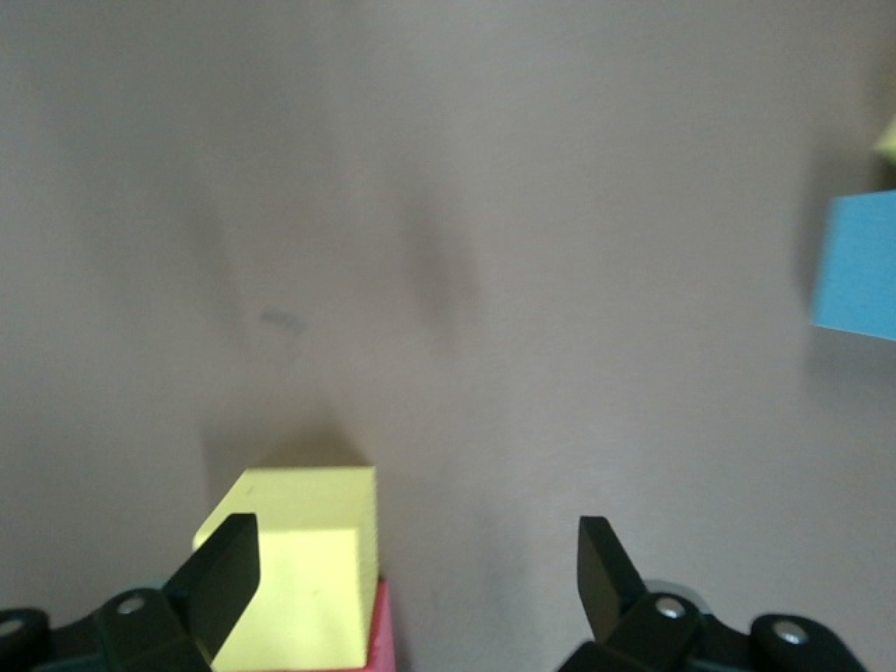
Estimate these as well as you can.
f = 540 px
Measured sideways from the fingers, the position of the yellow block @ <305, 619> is five centimetres left.
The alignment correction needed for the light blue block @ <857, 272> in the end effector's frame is nineteen centimetres right and nine centimetres up.
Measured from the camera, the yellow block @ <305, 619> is twenty-one centimetres away.
